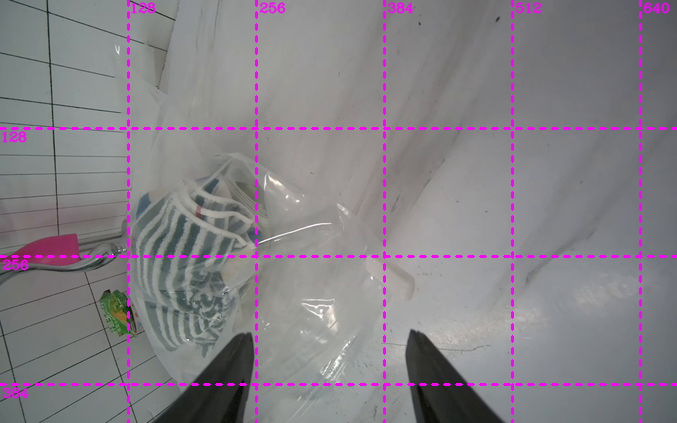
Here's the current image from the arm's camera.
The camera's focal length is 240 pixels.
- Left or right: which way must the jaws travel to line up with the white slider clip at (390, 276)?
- Right.
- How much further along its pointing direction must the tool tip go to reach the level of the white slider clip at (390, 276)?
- 12.0 cm.
